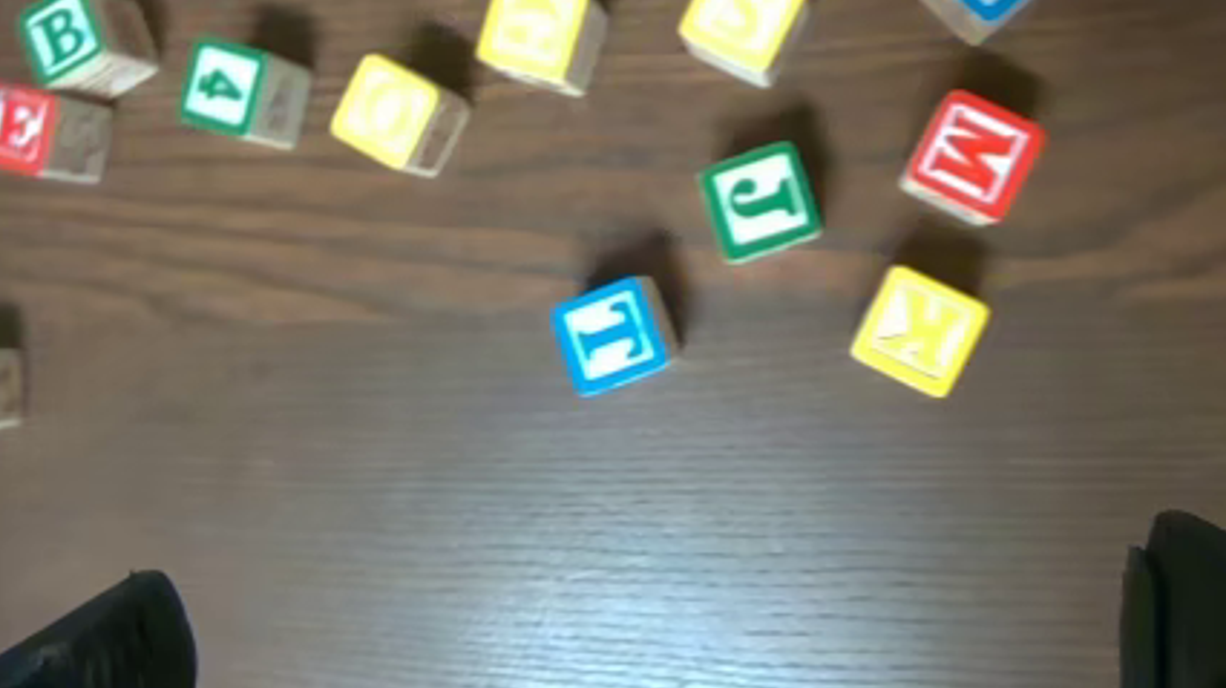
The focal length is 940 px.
What is the true 3D distance from the yellow block seen at (746, 7) to the green-R wooden cube seen at (761, 197)? Use centimetres. No need to be exact. Digits only.
6
For a 6 cm opening, is the green-R wooden cube seen at (761, 197) narrow enough? Write 1 for yes and 0 for no.
1
